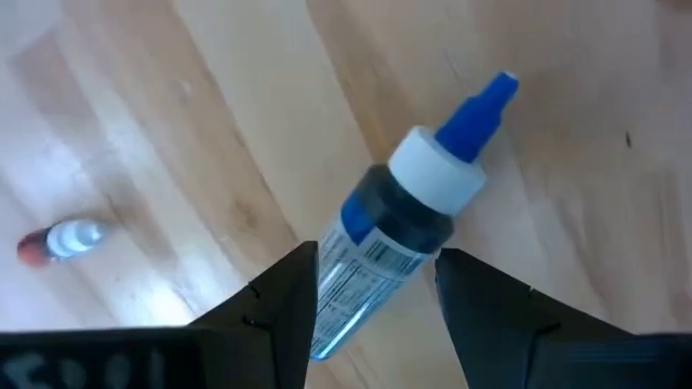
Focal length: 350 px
1. If the blue-tipped bottle @ (434,172) and the red cap @ (34,250) got mixed up and traded places, where would the red cap @ (34,250) sit relative to the blue-tipped bottle @ (434,172) afterward, right or left?
right
2. To tow the blue-tipped bottle @ (434,172) farther from the red cap @ (34,250), which way should the robot drag it, right or left?
right
